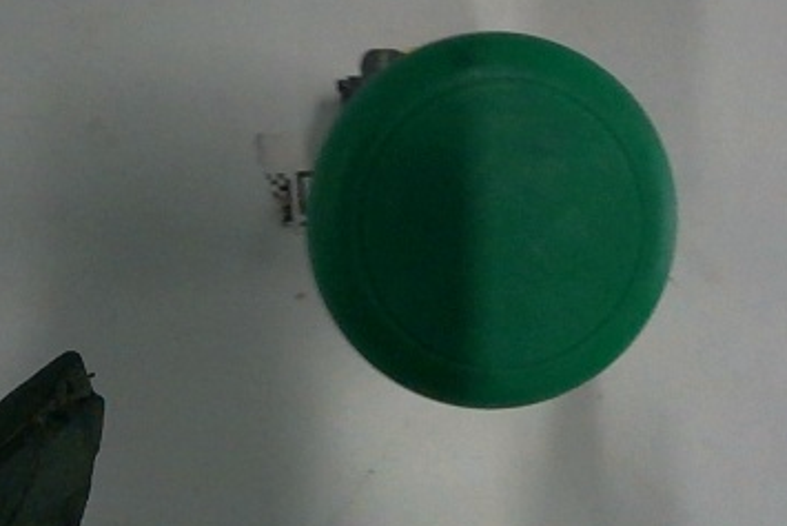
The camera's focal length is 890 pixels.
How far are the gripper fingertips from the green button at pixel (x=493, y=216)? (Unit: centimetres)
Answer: 2.3 cm
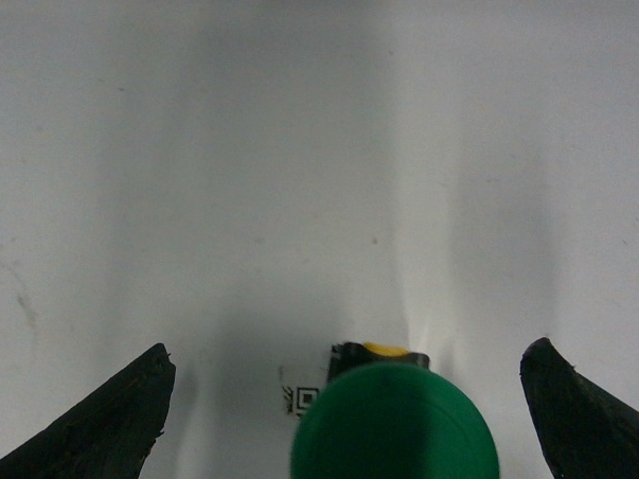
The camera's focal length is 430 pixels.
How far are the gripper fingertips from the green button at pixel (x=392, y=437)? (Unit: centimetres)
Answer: 2.7 cm
